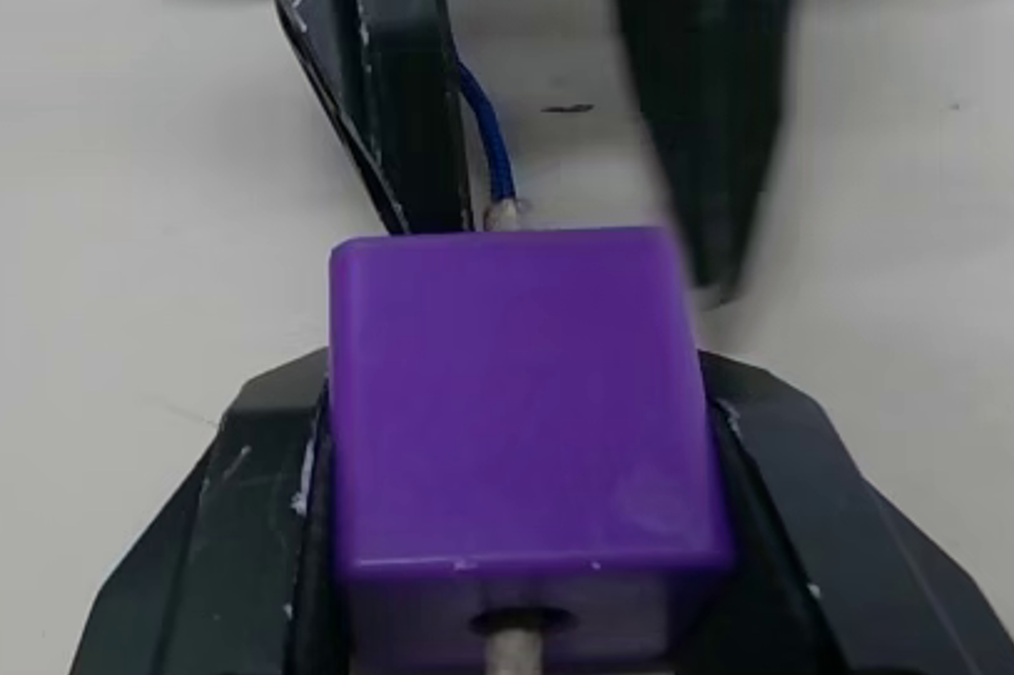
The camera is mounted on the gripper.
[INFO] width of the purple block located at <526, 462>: 2.8 cm
